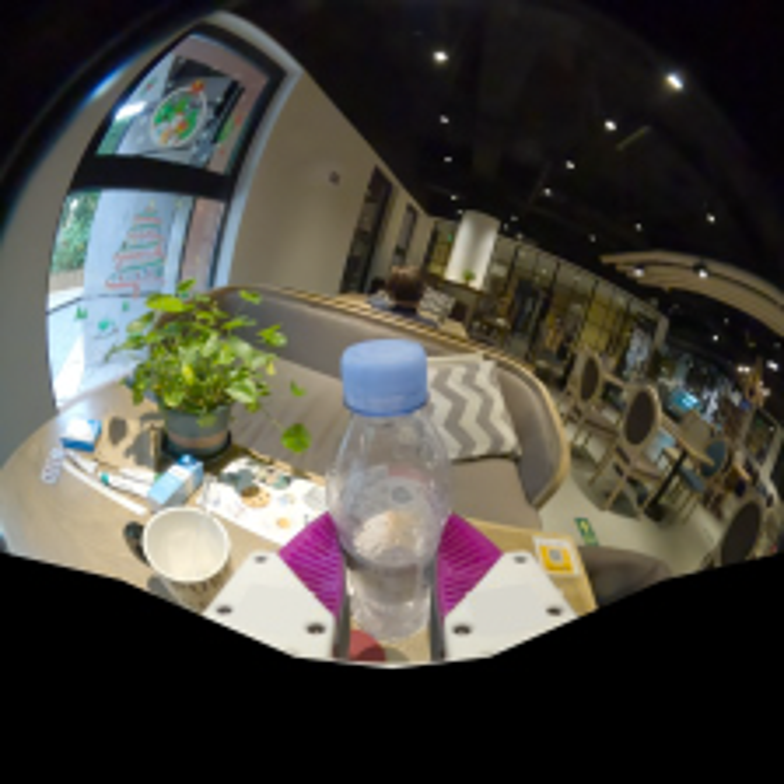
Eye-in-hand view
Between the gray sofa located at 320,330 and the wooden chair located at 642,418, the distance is 229.4 centimeters.
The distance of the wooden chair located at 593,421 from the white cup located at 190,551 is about 297.4 centimeters.
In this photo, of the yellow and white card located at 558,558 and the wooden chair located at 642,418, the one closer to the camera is the yellow and white card.
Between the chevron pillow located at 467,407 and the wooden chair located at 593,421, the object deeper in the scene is the wooden chair.
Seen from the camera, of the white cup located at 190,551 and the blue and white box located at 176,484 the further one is the blue and white box.
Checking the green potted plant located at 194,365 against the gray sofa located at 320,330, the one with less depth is the green potted plant.
